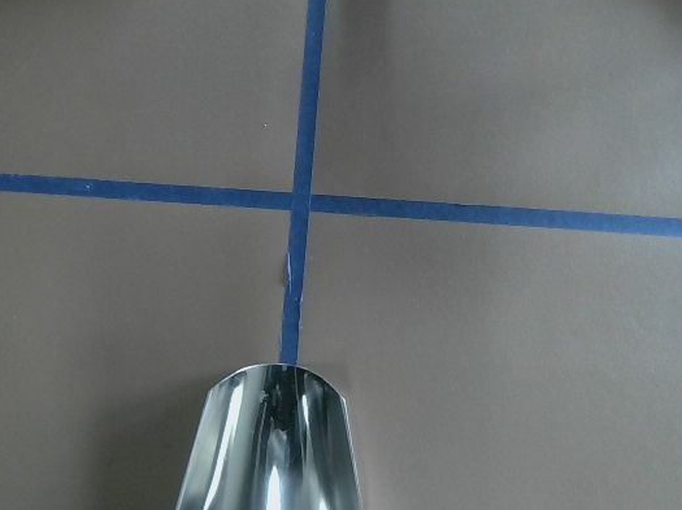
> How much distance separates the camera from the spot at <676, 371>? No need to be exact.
13 in
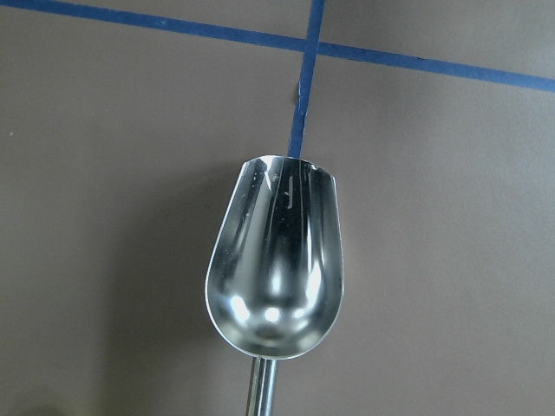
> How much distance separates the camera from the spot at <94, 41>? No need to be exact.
13 in
